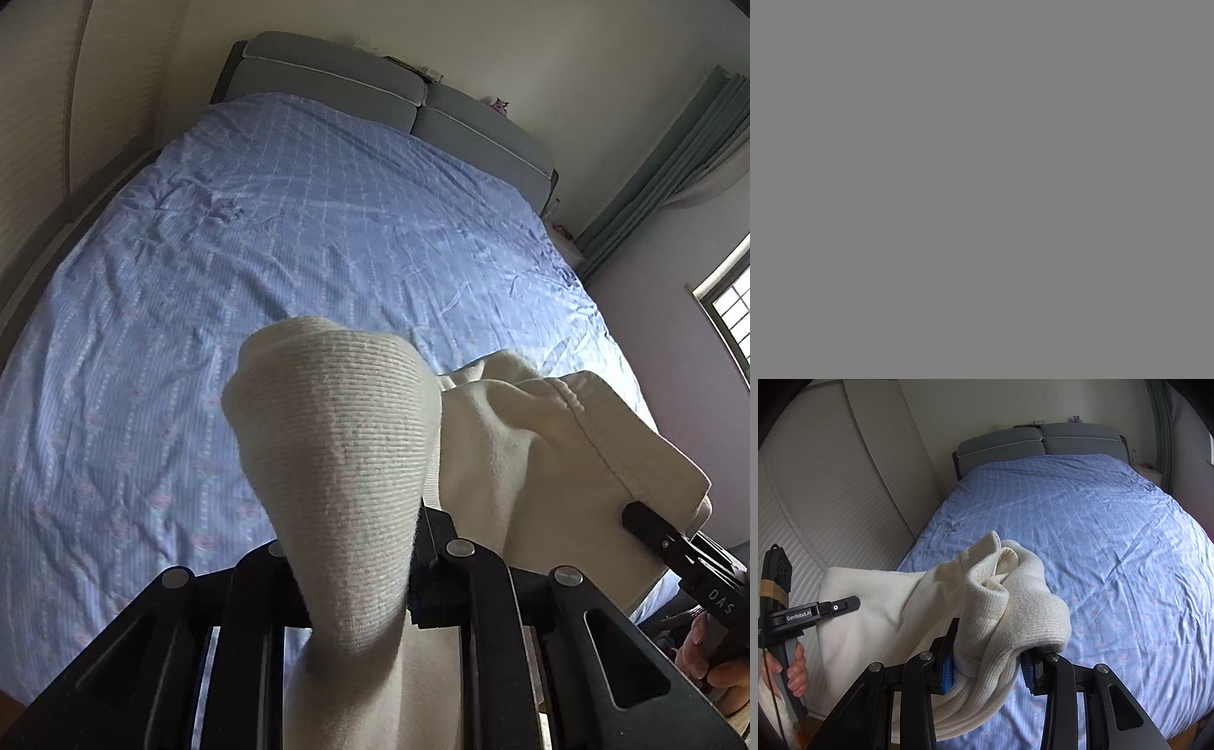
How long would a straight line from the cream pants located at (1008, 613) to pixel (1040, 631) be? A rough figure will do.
Roughly 20 mm
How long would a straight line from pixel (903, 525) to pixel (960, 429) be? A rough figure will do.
Roughly 1277 mm
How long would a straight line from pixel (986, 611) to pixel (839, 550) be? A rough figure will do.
Roughly 1294 mm
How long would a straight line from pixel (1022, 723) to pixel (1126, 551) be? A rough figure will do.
Roughly 589 mm
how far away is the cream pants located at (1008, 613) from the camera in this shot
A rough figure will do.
Roughly 89 mm
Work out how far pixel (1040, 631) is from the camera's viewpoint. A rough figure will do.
Roughly 76 mm
